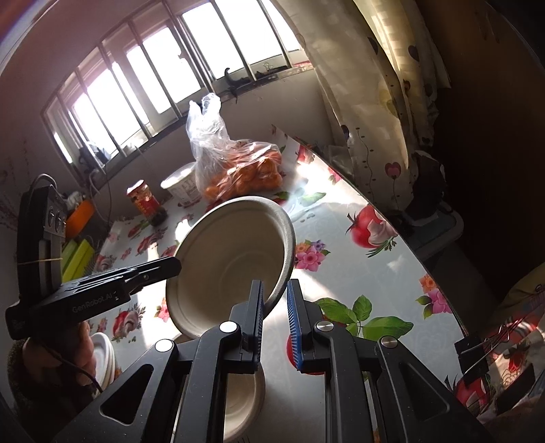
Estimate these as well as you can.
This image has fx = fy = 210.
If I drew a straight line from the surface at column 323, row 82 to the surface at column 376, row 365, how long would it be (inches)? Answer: The distance is about 21.3 in.
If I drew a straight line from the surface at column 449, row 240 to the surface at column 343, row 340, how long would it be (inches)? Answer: The distance is about 28.6 in.
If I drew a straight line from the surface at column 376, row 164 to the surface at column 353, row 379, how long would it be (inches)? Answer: The distance is about 19.8 in.
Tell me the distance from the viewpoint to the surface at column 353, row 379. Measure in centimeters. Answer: I'd estimate 4.9 cm.
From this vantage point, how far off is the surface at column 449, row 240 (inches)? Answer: Estimated at 20.4 in.
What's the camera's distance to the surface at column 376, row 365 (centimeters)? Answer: Close to 6.1 cm.
